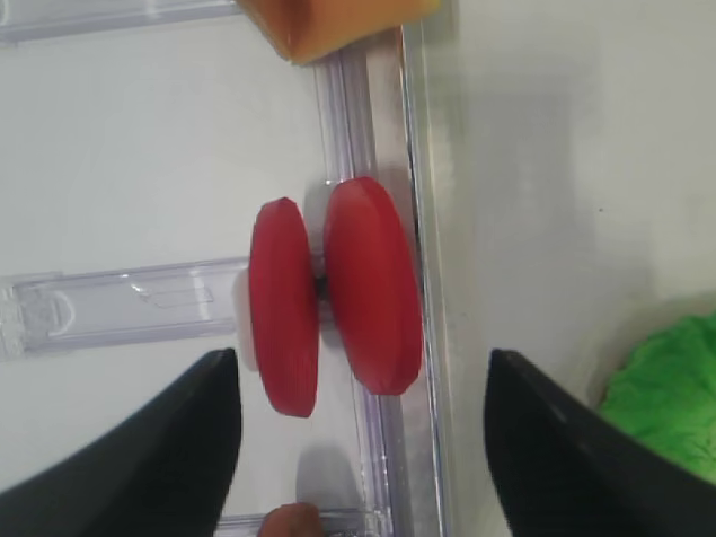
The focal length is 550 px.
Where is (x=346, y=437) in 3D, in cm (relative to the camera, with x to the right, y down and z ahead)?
(-0.5, 8.0, 26.7)

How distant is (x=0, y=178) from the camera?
25.0 centimetres

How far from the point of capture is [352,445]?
0.267m

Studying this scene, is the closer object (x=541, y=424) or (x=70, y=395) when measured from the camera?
(x=541, y=424)

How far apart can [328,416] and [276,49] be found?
0.540 ft

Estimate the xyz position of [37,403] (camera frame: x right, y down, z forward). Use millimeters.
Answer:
(-153, 64, 270)

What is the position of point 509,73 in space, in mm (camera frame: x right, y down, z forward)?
(63, -81, 227)

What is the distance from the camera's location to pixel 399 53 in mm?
228

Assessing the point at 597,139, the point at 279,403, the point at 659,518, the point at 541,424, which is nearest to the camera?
the point at 659,518

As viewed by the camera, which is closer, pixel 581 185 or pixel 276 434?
pixel 581 185

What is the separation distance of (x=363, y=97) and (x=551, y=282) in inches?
4.53

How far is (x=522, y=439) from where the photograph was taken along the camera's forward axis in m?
0.098

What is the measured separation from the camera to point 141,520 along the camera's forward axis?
0.070m

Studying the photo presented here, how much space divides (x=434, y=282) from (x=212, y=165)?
4.40 inches

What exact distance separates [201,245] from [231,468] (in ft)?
0.496

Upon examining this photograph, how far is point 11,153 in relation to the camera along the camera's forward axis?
0.248m

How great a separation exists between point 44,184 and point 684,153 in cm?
27.7

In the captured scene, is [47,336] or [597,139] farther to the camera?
[47,336]

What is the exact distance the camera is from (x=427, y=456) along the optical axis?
263 millimetres

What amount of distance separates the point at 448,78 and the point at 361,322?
0.112 meters

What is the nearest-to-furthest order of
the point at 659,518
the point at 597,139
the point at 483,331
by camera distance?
1. the point at 659,518
2. the point at 597,139
3. the point at 483,331

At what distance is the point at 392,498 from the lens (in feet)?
0.883

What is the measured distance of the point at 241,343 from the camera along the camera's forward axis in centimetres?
26.0
